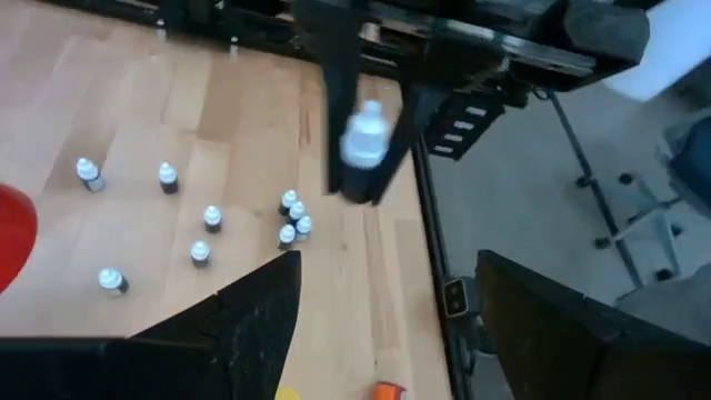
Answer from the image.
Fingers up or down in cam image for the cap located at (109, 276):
Down
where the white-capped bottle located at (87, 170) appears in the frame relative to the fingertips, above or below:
Above
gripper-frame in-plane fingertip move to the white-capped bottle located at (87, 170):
0.305 m to the left / 0.042 m down
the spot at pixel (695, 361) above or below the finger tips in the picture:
Below
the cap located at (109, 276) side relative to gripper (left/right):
Left
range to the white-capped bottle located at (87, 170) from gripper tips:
0.414 m
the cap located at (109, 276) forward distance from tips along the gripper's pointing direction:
0.196 m
